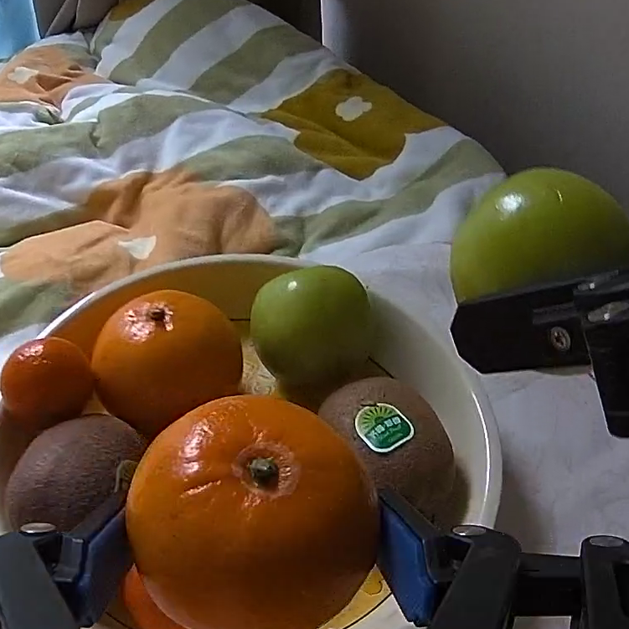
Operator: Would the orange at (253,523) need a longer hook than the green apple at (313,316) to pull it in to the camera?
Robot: No
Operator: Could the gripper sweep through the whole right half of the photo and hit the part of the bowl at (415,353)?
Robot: Yes
